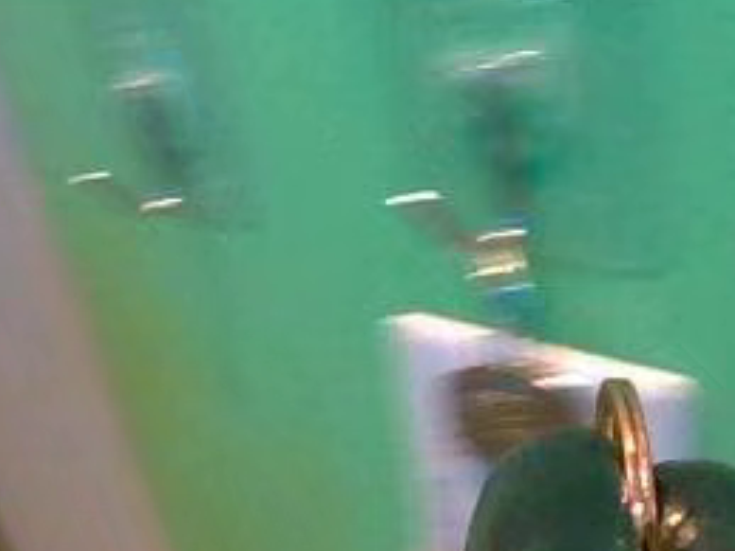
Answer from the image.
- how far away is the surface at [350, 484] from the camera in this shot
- 234 mm.
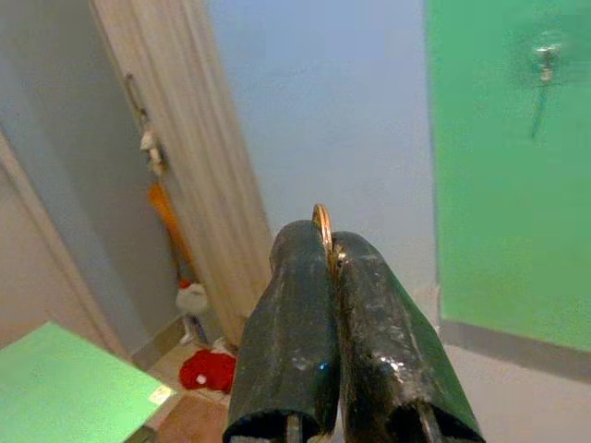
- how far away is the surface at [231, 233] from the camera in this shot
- 912 mm.
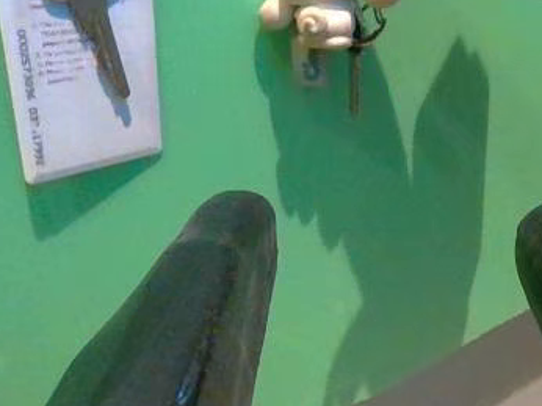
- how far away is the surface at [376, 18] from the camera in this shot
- 264 mm.
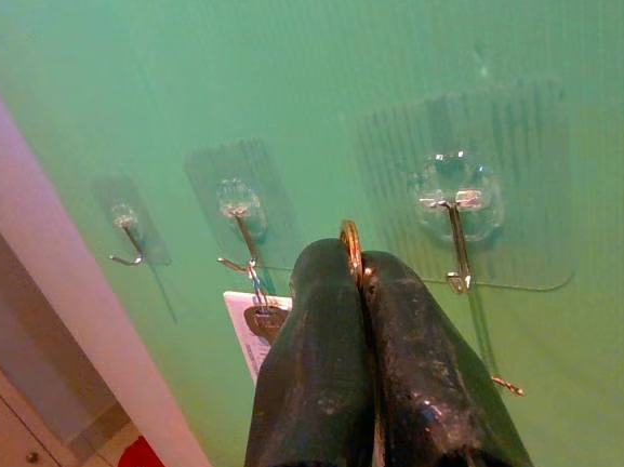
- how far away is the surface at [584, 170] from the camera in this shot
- 101 mm.
